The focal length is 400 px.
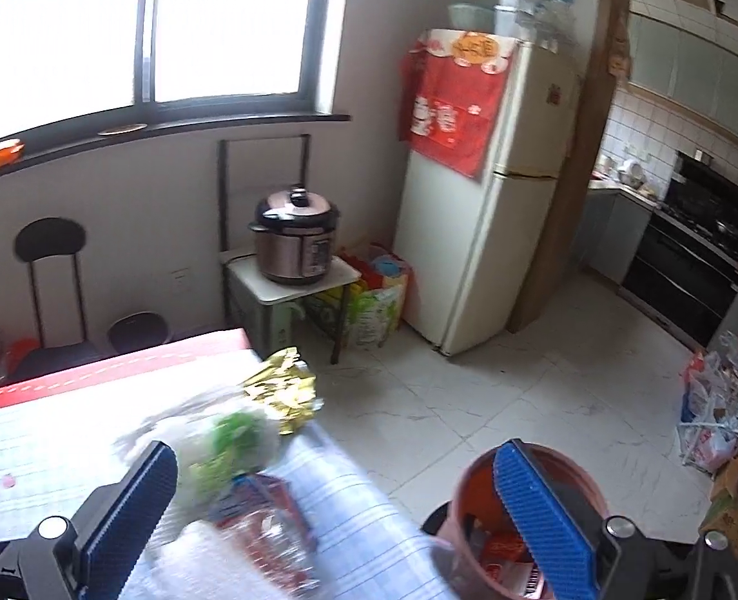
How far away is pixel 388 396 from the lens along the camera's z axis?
5.036ft

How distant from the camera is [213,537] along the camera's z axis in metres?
0.228

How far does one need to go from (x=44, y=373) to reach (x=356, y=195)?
55.41 inches

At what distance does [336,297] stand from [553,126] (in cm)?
111.0

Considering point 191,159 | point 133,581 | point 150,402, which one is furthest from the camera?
point 191,159

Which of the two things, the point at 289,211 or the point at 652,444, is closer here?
the point at 289,211

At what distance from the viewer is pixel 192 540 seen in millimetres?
219

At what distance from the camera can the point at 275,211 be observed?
1.168 meters

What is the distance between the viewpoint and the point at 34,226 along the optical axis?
786 mm

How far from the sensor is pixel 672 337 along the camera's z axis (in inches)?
94.83

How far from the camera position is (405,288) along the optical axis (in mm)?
1758

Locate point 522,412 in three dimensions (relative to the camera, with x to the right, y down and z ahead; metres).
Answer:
(0.666, 0.467, 1.569)

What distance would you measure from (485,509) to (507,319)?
150.1cm

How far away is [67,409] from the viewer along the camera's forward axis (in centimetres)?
41.6

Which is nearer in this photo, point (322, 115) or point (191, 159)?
point (191, 159)

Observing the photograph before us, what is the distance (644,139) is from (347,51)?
2836 mm

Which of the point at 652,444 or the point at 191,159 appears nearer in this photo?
the point at 191,159

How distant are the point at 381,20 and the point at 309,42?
0.305 metres

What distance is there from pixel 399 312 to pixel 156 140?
1242mm

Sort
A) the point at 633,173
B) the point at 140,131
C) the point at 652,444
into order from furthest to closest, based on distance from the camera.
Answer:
the point at 633,173, the point at 652,444, the point at 140,131

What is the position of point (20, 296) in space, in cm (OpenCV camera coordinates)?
(-114.6, -4.4, 94.0)

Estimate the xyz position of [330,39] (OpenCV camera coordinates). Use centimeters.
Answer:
(-12.6, -103.5, 131.9)

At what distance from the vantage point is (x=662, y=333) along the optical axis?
241.9cm
